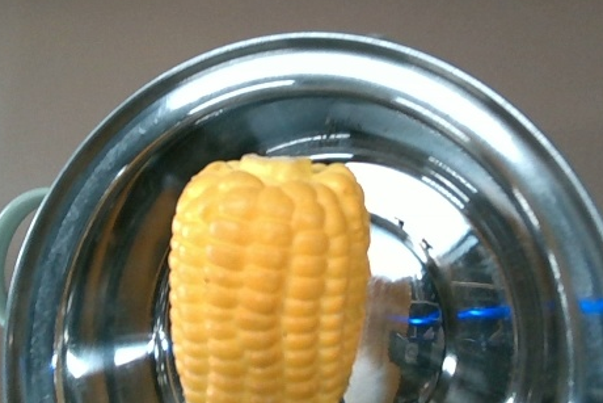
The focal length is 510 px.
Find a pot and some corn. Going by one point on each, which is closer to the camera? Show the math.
Pot: pixel (502, 341), depth: about 23.4 cm
Corn: pixel (269, 267), depth: about 9.8 cm
Depths: 9.8 < 23.4
Closer: corn
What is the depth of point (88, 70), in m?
0.41
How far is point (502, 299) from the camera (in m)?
0.23
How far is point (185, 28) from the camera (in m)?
0.39
